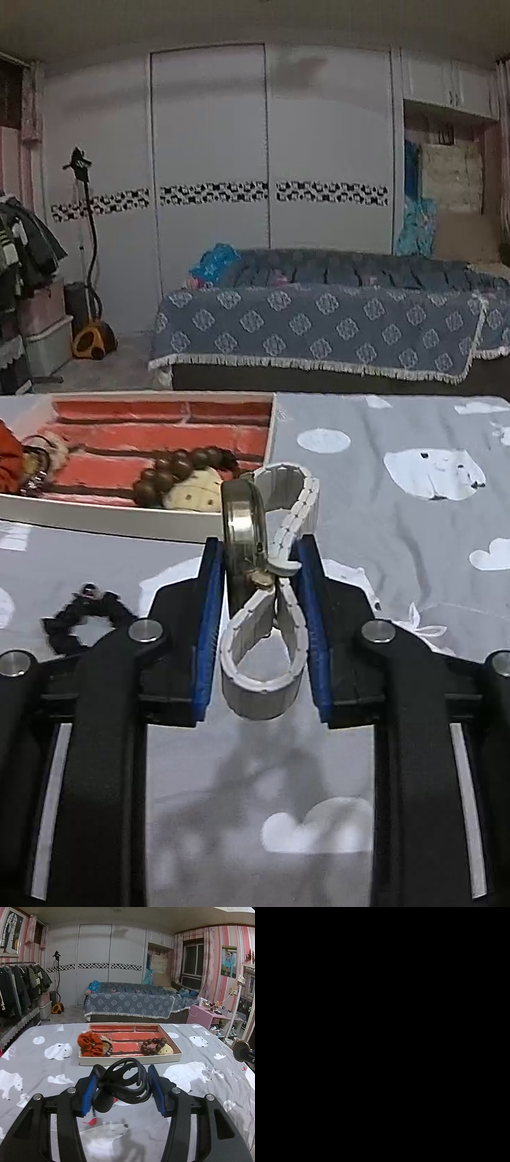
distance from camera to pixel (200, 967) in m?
2.33m
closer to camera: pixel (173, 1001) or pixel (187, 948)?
pixel (173, 1001)
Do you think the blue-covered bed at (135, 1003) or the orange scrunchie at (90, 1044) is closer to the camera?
the orange scrunchie
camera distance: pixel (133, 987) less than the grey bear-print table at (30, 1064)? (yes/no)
no
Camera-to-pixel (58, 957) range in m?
2.13m
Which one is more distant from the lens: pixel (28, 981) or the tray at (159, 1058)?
pixel (28, 981)
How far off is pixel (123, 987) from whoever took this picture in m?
3.13m
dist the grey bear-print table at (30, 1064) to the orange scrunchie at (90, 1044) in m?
0.22m
